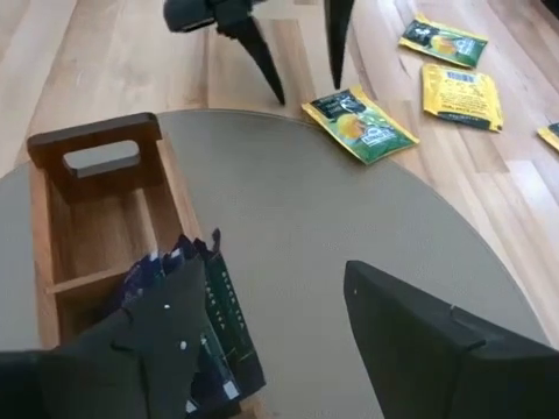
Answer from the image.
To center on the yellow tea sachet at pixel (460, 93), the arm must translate right.
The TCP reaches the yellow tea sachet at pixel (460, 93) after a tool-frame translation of 7.0 inches right, 1.5 inches up and 9.8 inches forward.
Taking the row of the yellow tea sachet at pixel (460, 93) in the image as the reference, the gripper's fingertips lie below it.
